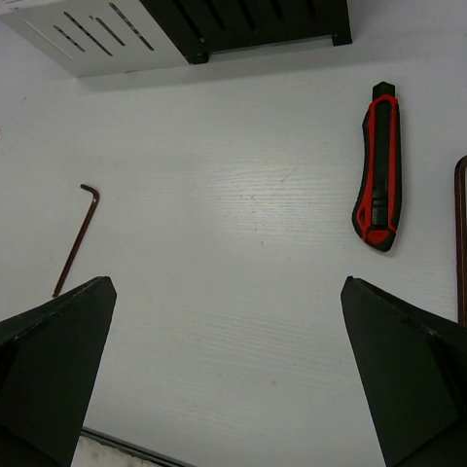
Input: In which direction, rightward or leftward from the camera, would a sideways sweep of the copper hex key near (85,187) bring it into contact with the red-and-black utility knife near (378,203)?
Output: rightward
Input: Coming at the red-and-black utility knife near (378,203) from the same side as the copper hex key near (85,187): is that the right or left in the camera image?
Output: left
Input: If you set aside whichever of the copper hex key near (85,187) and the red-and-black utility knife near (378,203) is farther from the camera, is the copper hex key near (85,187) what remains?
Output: no
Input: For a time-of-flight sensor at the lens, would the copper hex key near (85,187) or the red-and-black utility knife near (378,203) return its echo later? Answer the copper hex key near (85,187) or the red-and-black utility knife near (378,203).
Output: the copper hex key
